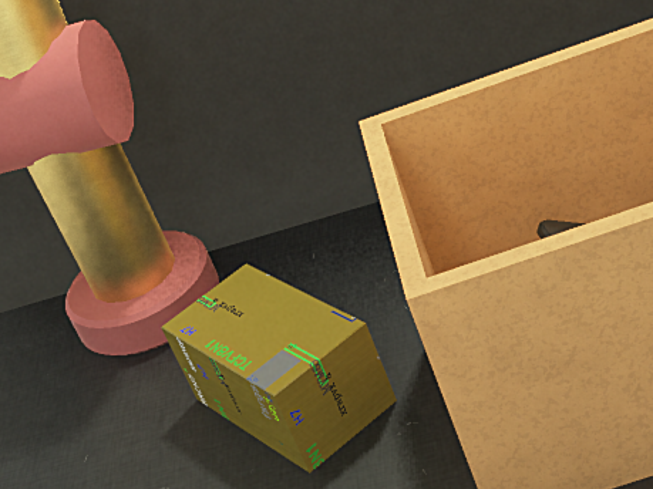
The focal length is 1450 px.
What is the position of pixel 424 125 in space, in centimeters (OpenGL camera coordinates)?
(6.1, 7.4, -90.5)

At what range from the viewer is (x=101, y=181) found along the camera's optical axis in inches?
41.01

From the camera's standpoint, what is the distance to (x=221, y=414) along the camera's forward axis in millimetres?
998

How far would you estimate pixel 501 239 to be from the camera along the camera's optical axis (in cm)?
95.6

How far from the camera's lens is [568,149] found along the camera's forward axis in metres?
0.925

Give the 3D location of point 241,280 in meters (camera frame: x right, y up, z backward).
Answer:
(-0.059, -0.025, -1.001)

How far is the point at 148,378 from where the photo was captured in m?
1.063

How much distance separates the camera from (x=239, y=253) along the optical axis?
116.2 cm

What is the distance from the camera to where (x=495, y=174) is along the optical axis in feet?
3.047

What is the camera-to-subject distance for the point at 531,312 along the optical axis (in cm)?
75.7

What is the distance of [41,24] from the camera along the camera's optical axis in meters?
0.989

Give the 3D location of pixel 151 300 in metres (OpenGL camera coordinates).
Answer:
(-0.131, -0.042, -1.081)
